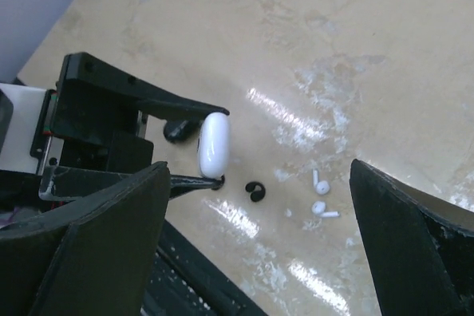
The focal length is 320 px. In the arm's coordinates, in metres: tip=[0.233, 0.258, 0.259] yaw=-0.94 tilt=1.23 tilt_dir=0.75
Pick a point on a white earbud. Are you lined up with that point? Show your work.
White earbud: pixel (321, 187)
Spot straight below the gripper: (323, 208)
Error right in the picture ≈ 0.000 m
Error up in the picture ≈ 0.024 m
Picture right, in the arm's axes = (cos(yaw), sin(yaw)) = (cos(-0.94), sin(-0.94)) = (0.590, -0.808)
Picture up, in the arm's axes = (-sin(yaw), cos(yaw)) = (0.808, 0.590)
Move = error right × picture right + error up × picture up = 0.000 × (0.590, -0.808) + 0.024 × (0.808, 0.590) = (0.019, 0.014) m
Goal = tip + move = (0.233, 0.258) + (0.019, 0.014) = (0.252, 0.272) m
Length of the move = √(0.019² + 0.014²) = 0.024 m
Lined up (within 0.02 m)? 0.024 ≥ 0.02, so no
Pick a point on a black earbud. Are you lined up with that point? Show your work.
Black earbud: pixel (258, 195)
Spot straight below the gripper: (323, 208)
Error right in the picture ≈ -0.079 m
Error up in the picture ≈ 0.018 m
Picture right, in the arm's axes = (cos(yaw), sin(yaw)) = (cos(-0.94), sin(-0.94)) = (0.590, -0.808)
Picture up, in the arm's axes = (-sin(yaw), cos(yaw)) = (0.808, 0.590)
Move = error right × picture right + error up × picture up = -0.079 × (0.590, -0.808) + 0.018 × (0.808, 0.590) = (-0.032, 0.074) m
Goal = tip + move = (0.233, 0.258) + (-0.032, 0.074) = (0.201, 0.332) m
Length of the move = √((-0.032)² + 0.074²) = 0.081 m
Lined up (within 0.02 m)? 0.081 ≥ 0.02, so no
